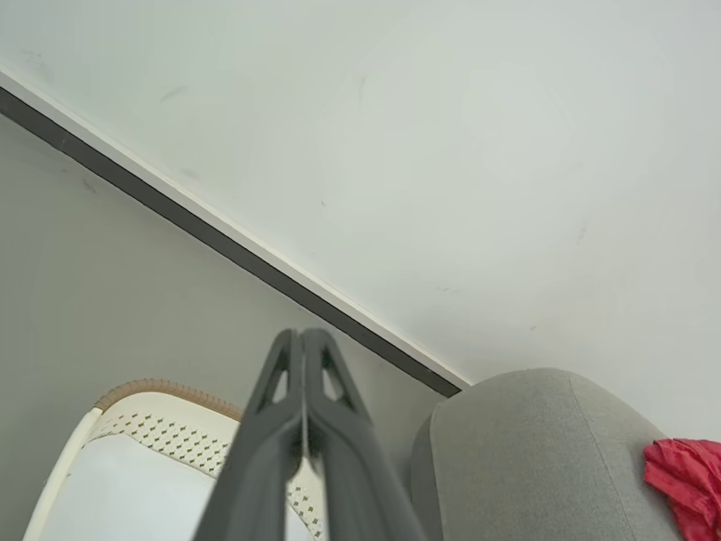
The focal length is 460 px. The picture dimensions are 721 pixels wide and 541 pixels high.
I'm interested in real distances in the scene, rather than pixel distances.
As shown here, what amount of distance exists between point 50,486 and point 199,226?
1.838ft

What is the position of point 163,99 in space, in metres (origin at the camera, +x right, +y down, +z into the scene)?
(-0.290, -0.253, 0.652)

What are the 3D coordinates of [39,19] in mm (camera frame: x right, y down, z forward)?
(-437, -347, 578)

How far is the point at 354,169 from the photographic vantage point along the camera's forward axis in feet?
2.387

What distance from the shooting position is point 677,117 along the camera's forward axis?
695 mm

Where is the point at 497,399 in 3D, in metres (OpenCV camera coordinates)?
(0.200, 0.191, 0.688)

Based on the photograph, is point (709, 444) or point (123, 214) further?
point (123, 214)

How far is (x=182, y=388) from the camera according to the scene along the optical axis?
40.6 cm

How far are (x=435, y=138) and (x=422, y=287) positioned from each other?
28.3 centimetres

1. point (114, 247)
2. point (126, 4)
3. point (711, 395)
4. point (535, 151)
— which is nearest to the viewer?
point (126, 4)

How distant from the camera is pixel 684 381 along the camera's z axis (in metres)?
1.033

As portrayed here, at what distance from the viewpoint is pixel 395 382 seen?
959mm

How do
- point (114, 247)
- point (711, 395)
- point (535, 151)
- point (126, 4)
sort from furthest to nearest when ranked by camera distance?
1. point (711, 395)
2. point (535, 151)
3. point (114, 247)
4. point (126, 4)

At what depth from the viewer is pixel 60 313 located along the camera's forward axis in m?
0.521

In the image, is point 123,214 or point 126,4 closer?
point 126,4

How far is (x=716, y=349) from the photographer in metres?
0.968

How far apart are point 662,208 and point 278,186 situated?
0.606 metres

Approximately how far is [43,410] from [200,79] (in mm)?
484

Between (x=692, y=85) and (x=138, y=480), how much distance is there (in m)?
0.839

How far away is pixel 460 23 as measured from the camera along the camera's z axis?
2.016 feet

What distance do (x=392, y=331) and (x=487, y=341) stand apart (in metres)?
0.195

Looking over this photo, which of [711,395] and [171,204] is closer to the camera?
[171,204]

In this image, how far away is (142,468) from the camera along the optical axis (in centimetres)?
42.6
